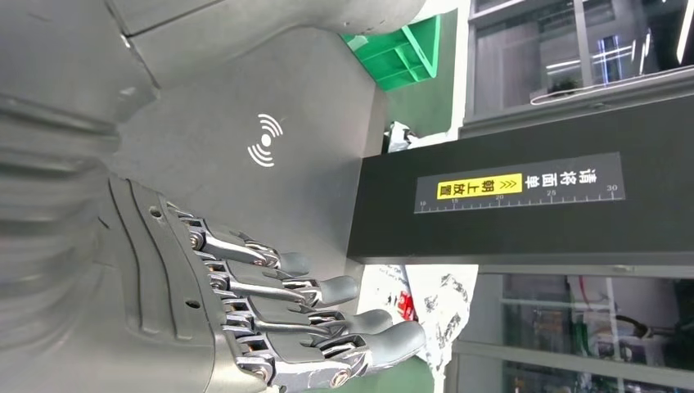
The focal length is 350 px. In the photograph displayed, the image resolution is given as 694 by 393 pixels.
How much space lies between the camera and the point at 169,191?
0.888 ft

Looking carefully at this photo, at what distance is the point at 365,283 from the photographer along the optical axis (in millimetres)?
474

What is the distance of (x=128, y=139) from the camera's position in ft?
0.818
